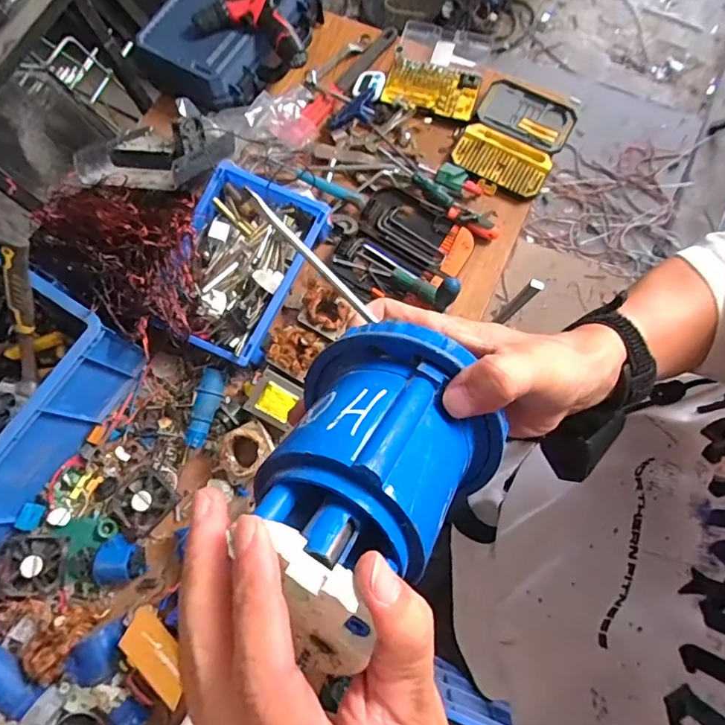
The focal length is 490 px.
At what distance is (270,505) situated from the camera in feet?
0.628

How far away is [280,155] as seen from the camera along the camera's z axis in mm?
954

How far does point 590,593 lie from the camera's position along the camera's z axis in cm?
34.0

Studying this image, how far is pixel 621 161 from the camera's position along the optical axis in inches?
75.19

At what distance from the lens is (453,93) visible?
986 mm

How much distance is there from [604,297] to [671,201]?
0.571 metres

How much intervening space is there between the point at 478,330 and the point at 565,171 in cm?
190.6

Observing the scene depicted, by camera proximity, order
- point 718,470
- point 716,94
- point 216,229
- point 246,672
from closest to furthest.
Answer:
point 246,672, point 718,470, point 216,229, point 716,94

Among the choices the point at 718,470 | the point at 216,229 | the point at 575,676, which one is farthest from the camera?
the point at 216,229

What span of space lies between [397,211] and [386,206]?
0.024 meters

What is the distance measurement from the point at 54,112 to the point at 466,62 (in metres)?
1.034

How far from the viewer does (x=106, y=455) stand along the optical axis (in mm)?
845

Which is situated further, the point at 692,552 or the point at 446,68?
the point at 446,68

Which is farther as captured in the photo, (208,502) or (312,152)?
(312,152)

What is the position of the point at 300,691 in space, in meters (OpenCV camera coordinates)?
(-0.017, 0.091, 0.143)

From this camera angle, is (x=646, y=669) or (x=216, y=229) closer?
(x=646, y=669)

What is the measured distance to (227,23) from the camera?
93.0 centimetres

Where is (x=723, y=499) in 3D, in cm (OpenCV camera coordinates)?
(18.8, 7.1, 25.6)

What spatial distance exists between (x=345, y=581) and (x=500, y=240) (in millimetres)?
876

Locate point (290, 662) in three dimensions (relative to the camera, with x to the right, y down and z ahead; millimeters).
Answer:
(-20, 83, 144)

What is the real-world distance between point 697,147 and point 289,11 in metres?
1.815

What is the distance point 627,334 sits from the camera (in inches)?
11.61

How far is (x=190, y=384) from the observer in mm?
873
